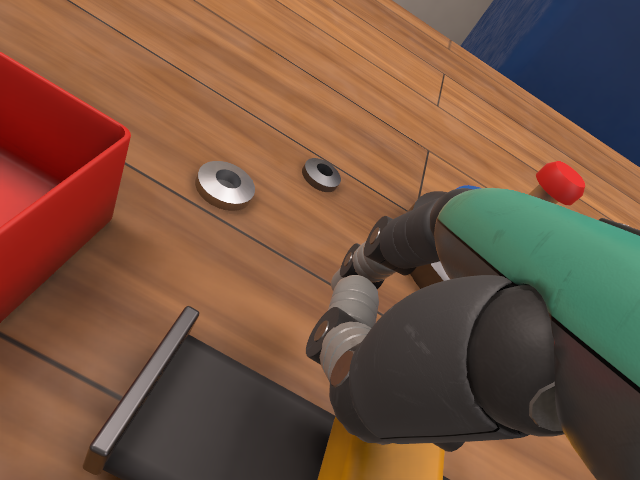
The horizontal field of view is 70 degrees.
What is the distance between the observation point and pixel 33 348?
0.716ft

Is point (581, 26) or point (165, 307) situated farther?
point (581, 26)

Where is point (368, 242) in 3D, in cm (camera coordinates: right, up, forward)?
(2.3, -0.1, 21.8)

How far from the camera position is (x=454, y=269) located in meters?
0.13

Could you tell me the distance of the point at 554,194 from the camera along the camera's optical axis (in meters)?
0.34

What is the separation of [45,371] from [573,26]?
1226 mm

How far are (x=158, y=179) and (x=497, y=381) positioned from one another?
286 mm

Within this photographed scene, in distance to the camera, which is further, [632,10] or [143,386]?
[632,10]

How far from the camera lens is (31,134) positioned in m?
0.26

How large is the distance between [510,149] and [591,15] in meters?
0.60

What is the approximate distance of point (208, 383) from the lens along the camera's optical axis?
0.714 feet

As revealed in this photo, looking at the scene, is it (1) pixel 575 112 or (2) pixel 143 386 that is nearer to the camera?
(2) pixel 143 386

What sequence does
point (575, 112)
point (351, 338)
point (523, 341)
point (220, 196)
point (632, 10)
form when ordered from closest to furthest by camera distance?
point (523, 341) → point (351, 338) → point (220, 196) → point (632, 10) → point (575, 112)

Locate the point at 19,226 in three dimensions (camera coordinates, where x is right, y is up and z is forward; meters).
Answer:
(-0.120, 0.005, 0.182)

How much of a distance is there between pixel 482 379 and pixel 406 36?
81.0cm

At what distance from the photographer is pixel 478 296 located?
0.318 ft

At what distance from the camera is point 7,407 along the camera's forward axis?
199 mm

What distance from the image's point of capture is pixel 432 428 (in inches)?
4.19

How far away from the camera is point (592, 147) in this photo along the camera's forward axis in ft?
2.93

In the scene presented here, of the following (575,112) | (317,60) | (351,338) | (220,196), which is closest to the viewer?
(351,338)

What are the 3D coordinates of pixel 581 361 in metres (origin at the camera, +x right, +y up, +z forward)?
(0.044, -0.020, 0.076)

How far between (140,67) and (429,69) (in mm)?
497

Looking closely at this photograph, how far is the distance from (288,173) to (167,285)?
0.533 ft
